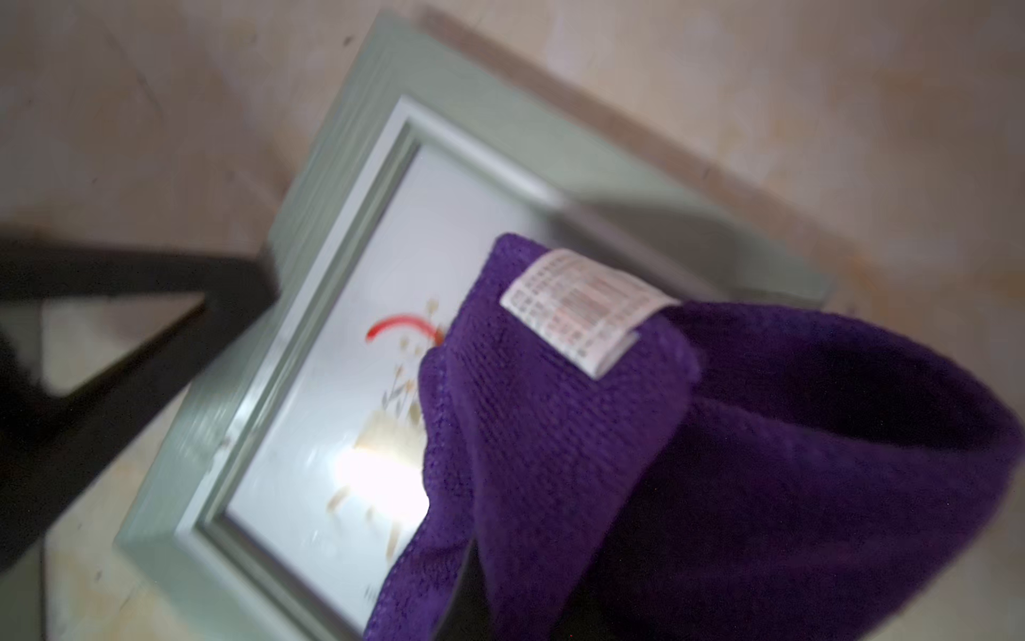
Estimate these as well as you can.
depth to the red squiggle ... 12.5 cm
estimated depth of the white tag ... 7.1 cm
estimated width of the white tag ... 2.7 cm
